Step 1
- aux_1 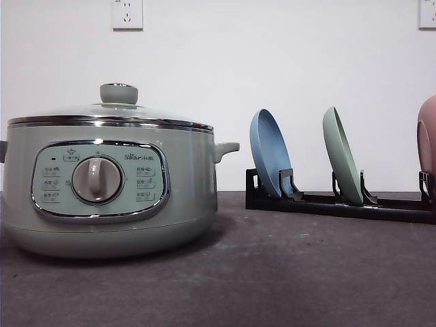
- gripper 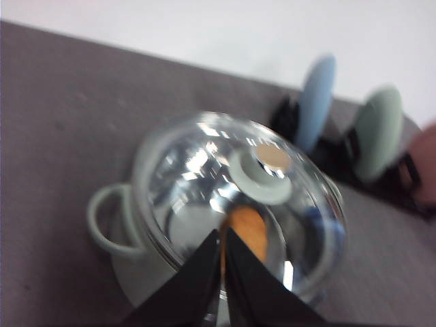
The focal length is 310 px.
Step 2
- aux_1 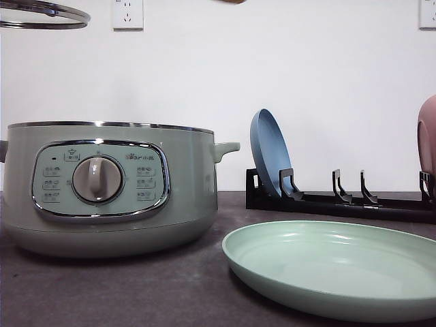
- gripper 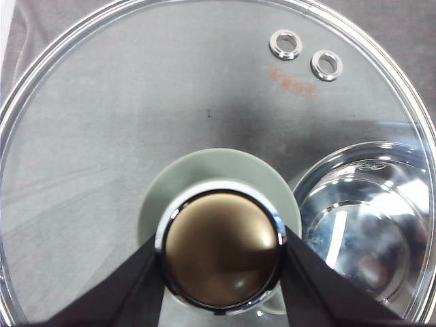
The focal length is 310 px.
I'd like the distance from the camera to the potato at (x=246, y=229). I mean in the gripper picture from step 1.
It's 343 millimeters away.
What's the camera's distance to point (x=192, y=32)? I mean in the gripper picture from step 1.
Approximately 715 millimeters.
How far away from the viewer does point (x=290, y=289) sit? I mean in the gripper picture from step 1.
Around 294 millimeters.
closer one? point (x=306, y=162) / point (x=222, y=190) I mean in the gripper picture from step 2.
Closer: point (x=222, y=190)
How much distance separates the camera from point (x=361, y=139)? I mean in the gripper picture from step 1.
Maybe 639 millimeters.
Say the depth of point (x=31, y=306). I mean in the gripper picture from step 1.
Roughly 315 millimeters.
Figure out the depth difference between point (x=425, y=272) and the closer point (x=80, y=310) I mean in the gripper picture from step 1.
Just about 242 millimeters.
